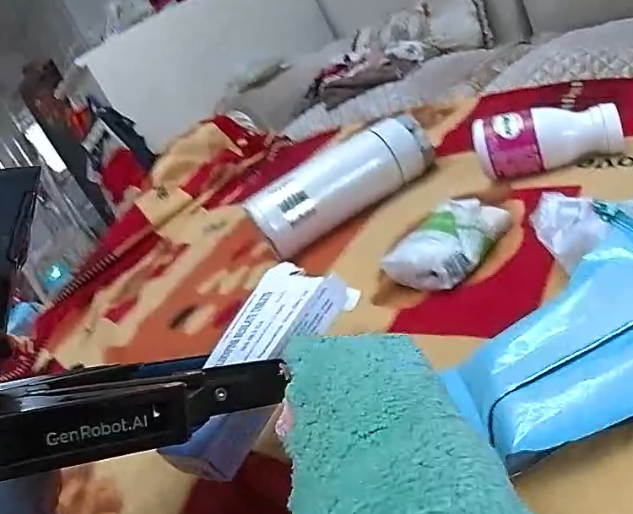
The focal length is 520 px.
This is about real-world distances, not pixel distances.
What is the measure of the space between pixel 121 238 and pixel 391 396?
0.810 meters

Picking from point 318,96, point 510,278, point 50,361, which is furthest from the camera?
point 318,96

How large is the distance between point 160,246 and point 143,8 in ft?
5.108

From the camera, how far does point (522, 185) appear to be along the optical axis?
1.198 feet

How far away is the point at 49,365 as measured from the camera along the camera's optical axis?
0.678m

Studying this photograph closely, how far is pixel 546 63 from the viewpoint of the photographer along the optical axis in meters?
1.088

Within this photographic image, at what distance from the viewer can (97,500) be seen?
0.318 metres

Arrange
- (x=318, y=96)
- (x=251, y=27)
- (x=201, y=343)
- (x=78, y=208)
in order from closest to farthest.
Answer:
(x=201, y=343)
(x=318, y=96)
(x=251, y=27)
(x=78, y=208)

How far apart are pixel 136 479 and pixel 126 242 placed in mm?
589

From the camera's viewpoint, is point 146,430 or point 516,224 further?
point 516,224

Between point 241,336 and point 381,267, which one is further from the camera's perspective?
point 381,267

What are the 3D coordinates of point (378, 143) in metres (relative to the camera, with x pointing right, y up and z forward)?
(0.049, 0.101, 0.448)

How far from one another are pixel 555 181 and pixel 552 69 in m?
0.882

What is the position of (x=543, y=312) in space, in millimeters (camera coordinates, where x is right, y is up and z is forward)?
(90, -20, 192)

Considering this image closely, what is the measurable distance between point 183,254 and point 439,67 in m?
1.136

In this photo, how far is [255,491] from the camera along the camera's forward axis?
0.238m

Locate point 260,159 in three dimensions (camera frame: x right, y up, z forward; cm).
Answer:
(-10.1, 17.2, 89.7)

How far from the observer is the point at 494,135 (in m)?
0.362

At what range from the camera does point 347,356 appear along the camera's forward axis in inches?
5.16

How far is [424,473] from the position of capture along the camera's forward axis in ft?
0.277

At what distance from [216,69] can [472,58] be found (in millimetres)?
991

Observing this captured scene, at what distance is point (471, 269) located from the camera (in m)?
0.297

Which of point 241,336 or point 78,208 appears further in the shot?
point 78,208
